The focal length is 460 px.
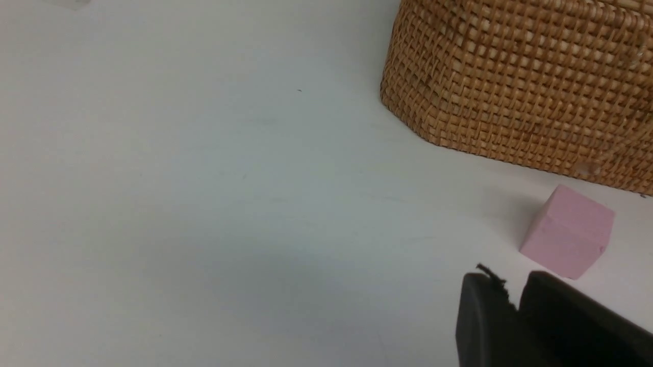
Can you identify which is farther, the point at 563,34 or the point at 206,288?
the point at 563,34

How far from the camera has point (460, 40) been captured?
0.904 ft

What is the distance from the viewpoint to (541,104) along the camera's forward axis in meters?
0.29

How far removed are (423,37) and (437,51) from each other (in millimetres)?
15

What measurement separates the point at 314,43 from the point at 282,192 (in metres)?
0.18

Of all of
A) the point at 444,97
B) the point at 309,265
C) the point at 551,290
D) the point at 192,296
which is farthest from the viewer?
the point at 444,97

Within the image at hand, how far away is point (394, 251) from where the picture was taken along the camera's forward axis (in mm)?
257

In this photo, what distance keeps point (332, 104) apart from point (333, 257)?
14.0 cm

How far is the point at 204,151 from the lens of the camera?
11.27 inches

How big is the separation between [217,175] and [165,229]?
0.05m

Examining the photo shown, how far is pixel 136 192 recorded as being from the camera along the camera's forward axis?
254mm

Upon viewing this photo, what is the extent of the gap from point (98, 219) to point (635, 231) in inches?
12.95

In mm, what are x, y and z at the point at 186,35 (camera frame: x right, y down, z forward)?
(-115, -124, 375)

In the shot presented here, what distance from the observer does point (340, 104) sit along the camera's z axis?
1.136 ft

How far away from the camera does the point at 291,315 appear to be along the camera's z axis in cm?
21.9

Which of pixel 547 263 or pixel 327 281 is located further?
pixel 547 263

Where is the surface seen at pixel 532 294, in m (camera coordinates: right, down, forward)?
(0.049, 0.025, 0.110)

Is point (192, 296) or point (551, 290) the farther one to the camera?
point (192, 296)

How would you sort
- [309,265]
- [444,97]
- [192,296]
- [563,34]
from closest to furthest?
1. [192,296]
2. [309,265]
3. [563,34]
4. [444,97]

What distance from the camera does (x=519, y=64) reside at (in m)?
0.28

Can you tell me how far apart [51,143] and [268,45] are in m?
0.19

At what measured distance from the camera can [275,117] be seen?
0.32 meters

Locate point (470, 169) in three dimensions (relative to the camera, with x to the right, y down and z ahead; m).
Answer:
(0.098, -0.013, 0.319)
